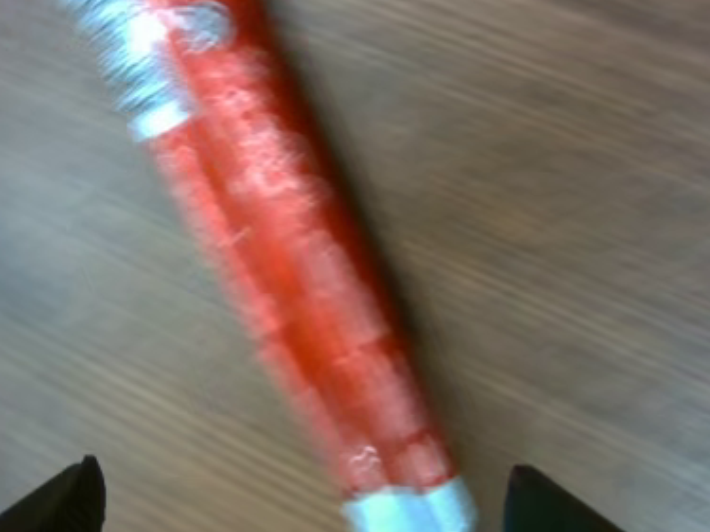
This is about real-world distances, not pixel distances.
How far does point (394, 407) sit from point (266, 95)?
6.3cm

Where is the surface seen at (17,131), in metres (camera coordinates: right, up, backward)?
(-0.074, 0.030, -0.129)

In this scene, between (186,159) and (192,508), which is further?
(192,508)

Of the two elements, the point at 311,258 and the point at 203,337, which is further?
the point at 203,337

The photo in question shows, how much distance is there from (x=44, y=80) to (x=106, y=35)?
1.07 inches

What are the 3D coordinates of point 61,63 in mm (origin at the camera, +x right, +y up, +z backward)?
(-59, 41, -119)

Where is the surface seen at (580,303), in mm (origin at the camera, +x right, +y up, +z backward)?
(39, -7, -112)

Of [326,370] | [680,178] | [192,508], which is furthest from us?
[192,508]

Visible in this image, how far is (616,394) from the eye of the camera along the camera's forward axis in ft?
0.384

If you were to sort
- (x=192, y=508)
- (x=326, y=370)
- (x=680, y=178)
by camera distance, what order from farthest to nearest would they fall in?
(x=192, y=508), (x=326, y=370), (x=680, y=178)

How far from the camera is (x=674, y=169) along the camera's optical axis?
99 millimetres

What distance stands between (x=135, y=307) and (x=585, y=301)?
0.097m

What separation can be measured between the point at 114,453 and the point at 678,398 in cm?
13.7

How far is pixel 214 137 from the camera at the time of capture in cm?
10.6

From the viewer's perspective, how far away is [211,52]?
0.335 ft

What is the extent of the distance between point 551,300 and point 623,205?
0.020m

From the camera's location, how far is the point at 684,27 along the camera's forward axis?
91 mm

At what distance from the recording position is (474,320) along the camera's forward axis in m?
0.119

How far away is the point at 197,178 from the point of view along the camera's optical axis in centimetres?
10.9

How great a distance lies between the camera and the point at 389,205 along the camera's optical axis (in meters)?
0.114

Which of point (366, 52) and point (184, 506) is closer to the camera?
point (366, 52)

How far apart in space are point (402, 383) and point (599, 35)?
0.223 ft

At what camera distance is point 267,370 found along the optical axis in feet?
0.451
